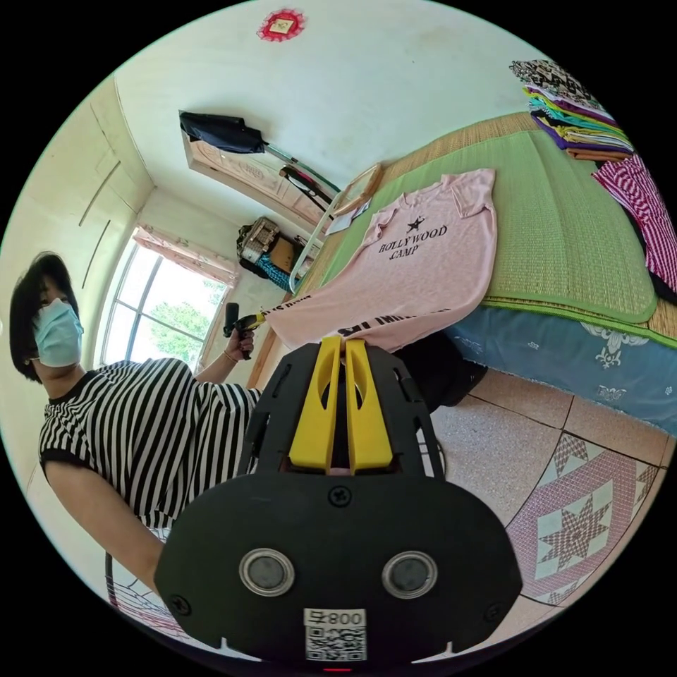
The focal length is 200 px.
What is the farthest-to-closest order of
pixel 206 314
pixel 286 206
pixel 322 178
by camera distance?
pixel 206 314 → pixel 286 206 → pixel 322 178

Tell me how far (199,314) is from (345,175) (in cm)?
341.2

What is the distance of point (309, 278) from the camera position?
1.348 meters

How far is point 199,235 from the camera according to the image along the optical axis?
8.931 feet

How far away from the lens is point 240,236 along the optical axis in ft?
9.077

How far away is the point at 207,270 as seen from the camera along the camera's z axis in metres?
2.916

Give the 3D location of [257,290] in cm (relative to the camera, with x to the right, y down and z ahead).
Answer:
(-161.4, -103.2, 348.0)

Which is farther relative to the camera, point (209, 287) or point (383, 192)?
point (209, 287)

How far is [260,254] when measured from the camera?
274.9 cm

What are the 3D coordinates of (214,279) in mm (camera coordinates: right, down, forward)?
(-2291, -1167, 3023)

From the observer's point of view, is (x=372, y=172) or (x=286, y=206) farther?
(x=286, y=206)

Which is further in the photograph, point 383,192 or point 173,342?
point 173,342

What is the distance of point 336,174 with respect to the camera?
1.445m

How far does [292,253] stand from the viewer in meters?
3.082

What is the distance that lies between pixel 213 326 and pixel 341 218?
3.201 m

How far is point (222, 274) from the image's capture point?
3.076 m

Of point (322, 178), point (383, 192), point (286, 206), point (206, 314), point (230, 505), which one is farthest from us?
point (206, 314)

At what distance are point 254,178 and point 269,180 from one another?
277 mm

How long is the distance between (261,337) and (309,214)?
7.827 ft

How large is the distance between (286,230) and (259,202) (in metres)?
0.672

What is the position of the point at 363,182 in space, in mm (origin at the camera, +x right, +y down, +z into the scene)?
(170, -1271, 1241)

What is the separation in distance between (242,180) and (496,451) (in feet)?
12.005

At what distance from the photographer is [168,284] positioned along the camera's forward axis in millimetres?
2716
